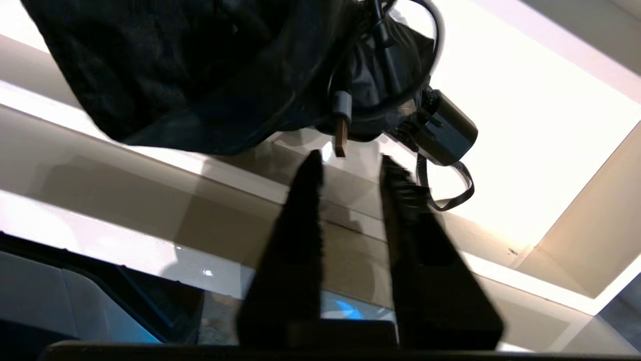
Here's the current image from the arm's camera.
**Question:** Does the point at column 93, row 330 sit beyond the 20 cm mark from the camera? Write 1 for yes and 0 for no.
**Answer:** 1

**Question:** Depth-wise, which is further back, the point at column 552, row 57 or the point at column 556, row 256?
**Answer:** point at column 556, row 256

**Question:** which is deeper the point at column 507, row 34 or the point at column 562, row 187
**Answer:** point at column 562, row 187

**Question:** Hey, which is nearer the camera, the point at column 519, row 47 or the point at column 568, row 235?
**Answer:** point at column 519, row 47

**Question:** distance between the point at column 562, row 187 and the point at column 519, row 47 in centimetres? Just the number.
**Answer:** 12.7

